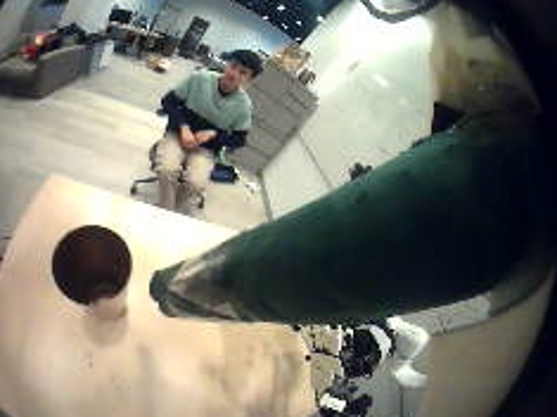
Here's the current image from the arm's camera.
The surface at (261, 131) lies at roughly 89 in from the camera.
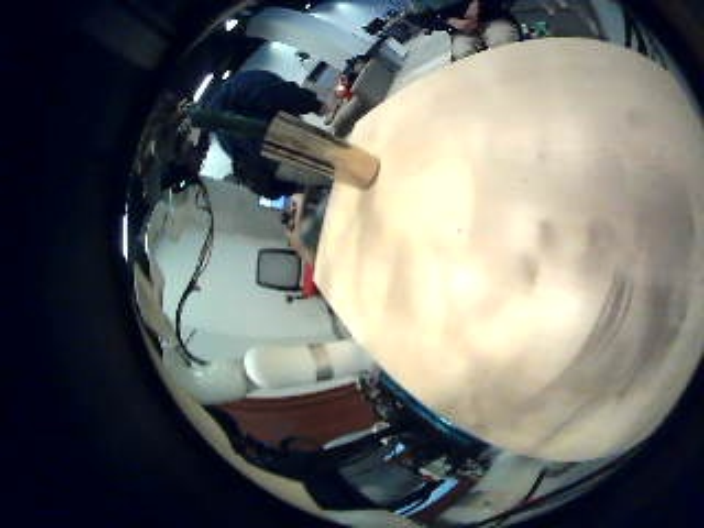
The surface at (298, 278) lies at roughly 59 in from the camera.
